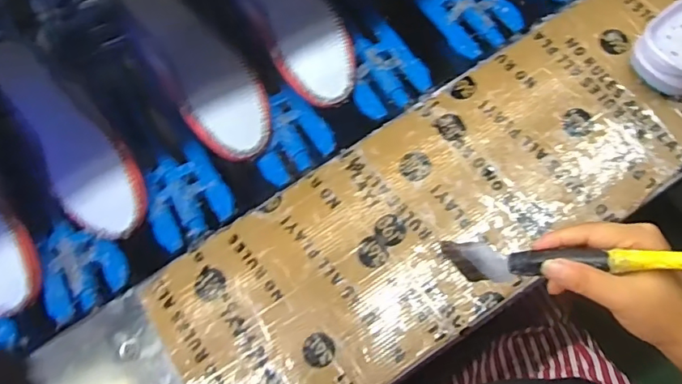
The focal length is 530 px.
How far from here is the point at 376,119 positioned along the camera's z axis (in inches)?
25.70

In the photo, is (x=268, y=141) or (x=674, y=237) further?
(x=674, y=237)

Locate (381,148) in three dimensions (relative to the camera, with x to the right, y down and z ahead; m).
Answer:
(0.048, -0.048, 0.595)

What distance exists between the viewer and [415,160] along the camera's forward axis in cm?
58.1

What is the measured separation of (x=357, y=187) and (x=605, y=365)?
0.406 metres

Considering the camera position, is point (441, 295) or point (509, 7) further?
point (509, 7)

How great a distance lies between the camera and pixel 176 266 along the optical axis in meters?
0.616

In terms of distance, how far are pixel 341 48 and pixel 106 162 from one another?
30.2cm

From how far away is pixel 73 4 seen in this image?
845 mm

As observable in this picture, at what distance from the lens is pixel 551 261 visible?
1.097ft

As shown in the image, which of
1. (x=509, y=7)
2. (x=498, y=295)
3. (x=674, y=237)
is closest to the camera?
(x=498, y=295)

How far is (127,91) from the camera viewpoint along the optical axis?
779 mm

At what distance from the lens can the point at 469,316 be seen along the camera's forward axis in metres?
0.511

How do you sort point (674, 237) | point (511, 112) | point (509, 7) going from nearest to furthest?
1. point (511, 112)
2. point (509, 7)
3. point (674, 237)

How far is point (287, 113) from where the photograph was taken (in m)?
0.686

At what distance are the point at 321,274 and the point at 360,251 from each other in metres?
0.047

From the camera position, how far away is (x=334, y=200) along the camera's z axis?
23.23 inches

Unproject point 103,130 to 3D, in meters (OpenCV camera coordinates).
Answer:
(-0.268, -0.072, 0.687)

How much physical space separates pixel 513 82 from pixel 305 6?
0.268m

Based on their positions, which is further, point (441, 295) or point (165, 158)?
point (165, 158)

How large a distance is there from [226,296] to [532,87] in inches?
15.74

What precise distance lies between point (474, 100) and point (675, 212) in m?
0.960

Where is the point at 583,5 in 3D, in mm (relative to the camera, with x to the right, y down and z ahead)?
(289, -224, 594)
